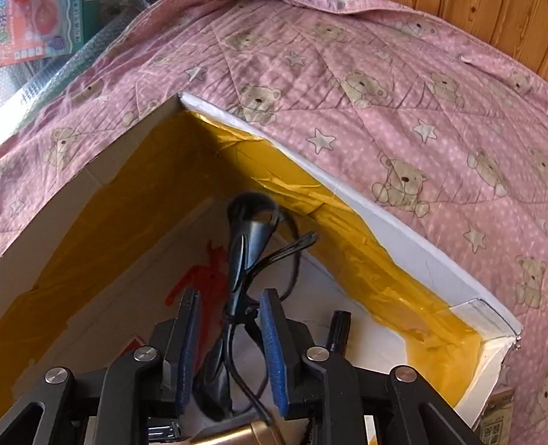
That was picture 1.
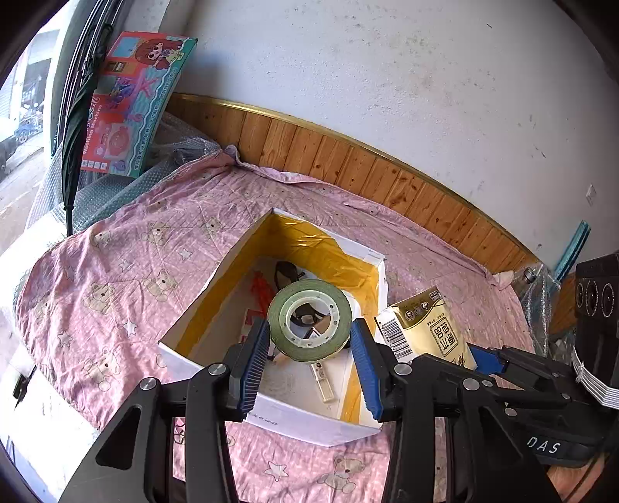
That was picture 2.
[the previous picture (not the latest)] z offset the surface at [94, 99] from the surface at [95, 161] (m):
0.184
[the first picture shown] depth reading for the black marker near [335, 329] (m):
0.198
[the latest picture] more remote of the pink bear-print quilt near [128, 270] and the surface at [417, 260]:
surface at [417, 260]
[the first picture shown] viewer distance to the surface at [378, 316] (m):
0.197
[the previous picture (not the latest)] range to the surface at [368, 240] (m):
0.140
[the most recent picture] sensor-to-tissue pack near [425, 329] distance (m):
0.129
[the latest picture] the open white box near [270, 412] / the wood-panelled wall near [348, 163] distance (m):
0.726
